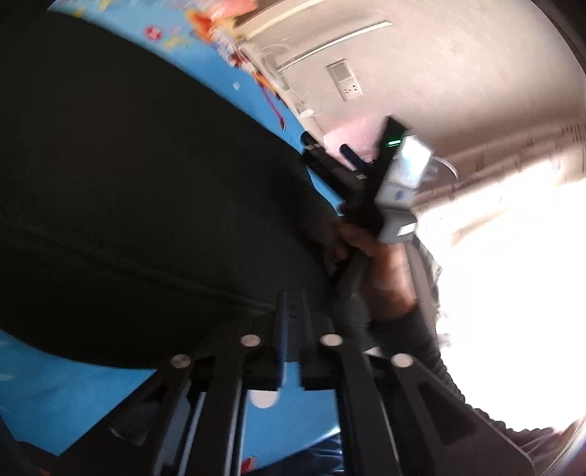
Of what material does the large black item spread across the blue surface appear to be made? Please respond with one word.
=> Fabric
i need the depth for the socket plate located at 346,81
[inches]
=> ~28.7 in
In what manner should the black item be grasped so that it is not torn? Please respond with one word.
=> Gently
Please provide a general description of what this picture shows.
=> A black garment lies across a blue patterned surface while a person's hand holds a dark handheld device beside it, with a pale wall and a bright window area in the background.
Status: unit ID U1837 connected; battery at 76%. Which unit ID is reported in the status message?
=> Unit ID U1837
